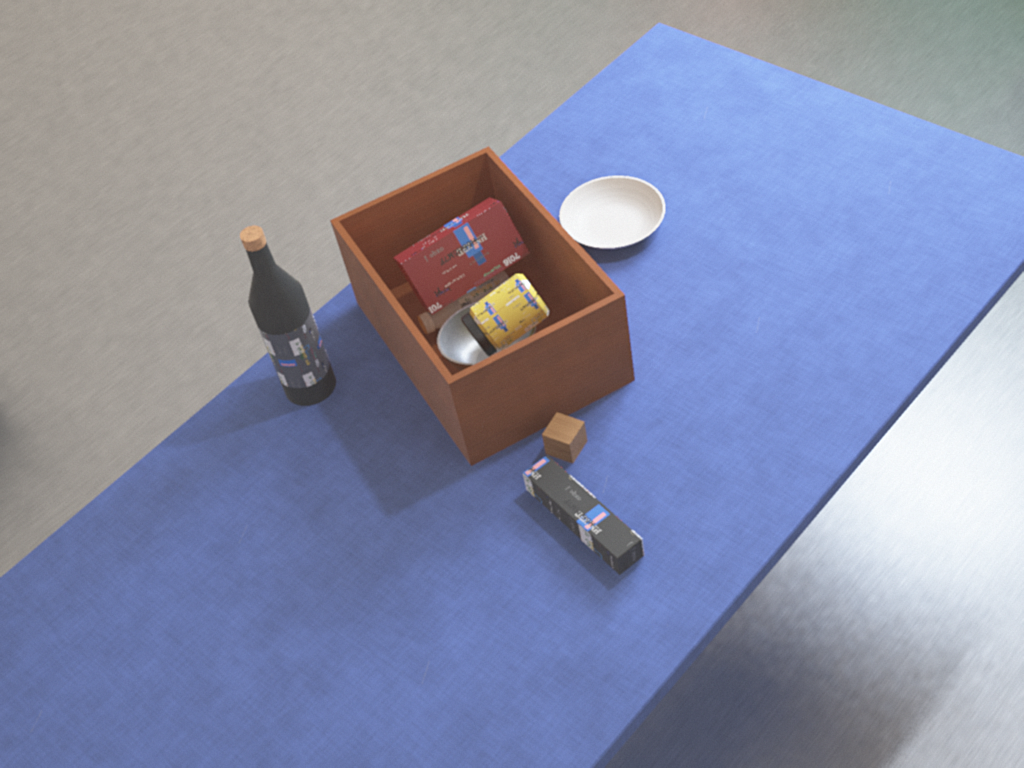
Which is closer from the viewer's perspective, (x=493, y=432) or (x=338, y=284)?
(x=493, y=432)

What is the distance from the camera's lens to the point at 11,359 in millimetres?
3030

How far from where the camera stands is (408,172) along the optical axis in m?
3.25

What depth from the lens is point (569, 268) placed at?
6.239ft

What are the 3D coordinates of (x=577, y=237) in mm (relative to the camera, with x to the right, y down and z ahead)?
(99, -222, 2081)

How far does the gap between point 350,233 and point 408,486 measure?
1.288 feet

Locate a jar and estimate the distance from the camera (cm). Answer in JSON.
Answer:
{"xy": [505, 315], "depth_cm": 180.8}

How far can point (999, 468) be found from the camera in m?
2.47

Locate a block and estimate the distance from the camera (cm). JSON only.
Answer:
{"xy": [564, 437], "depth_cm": 179.9}

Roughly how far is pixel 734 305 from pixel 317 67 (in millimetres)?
1960

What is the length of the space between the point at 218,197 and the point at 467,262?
1532 millimetres

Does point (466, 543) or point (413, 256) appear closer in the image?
point (466, 543)

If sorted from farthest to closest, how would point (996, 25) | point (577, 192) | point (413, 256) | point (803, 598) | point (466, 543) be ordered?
point (996, 25) → point (803, 598) → point (577, 192) → point (413, 256) → point (466, 543)

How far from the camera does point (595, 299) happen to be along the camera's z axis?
6.106 ft

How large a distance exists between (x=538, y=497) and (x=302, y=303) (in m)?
0.41

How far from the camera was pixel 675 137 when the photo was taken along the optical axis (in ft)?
7.31

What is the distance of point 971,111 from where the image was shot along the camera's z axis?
3.11 m

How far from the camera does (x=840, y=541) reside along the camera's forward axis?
95.06 inches

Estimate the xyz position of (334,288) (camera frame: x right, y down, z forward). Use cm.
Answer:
(-39.2, -21.1, 302.9)
